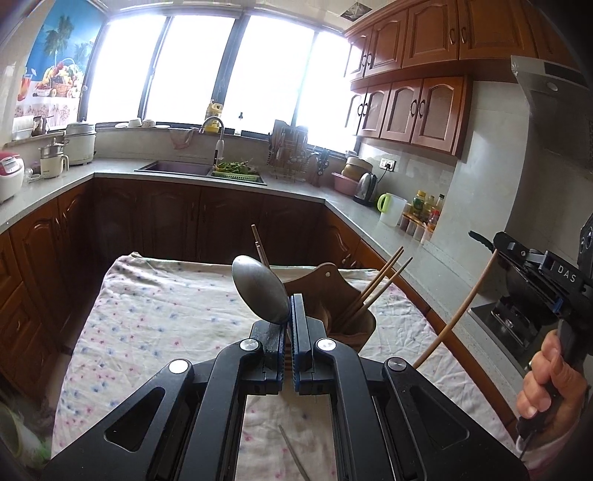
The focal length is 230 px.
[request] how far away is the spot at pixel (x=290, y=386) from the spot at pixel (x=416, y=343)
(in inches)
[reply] Best guess: 12.9 inches.
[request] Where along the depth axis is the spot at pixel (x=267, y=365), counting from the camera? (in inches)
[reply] Roughly 3.0 inches from the viewpoint.
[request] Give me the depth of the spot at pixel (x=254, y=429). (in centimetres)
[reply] About 23.0 centimetres.
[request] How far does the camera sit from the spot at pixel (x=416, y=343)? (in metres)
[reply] The depth is 0.439 metres.
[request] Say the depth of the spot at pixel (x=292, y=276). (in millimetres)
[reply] It's about 587 millimetres away.
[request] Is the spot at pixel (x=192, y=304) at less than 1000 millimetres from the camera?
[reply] yep
